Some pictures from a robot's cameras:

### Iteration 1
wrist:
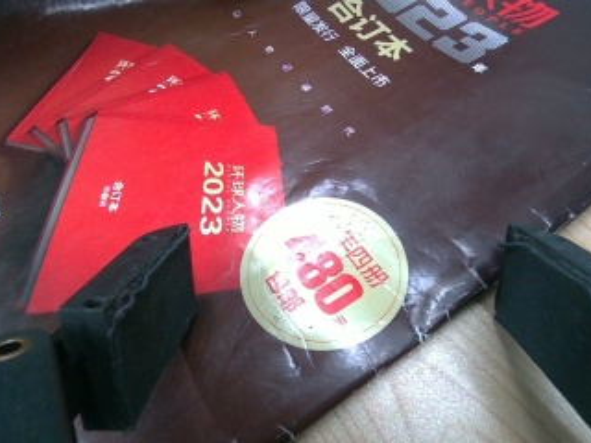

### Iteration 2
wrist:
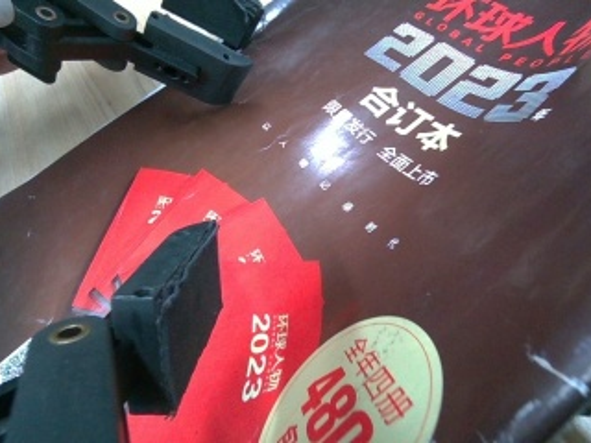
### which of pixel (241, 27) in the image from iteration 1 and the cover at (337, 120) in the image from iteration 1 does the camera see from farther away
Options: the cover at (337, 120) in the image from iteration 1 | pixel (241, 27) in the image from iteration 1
pixel (241, 27) in the image from iteration 1

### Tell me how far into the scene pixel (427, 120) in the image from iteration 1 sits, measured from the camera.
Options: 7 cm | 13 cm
13 cm

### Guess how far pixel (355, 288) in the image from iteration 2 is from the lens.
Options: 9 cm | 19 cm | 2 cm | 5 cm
9 cm

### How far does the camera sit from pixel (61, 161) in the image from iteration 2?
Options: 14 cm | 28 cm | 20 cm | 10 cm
20 cm

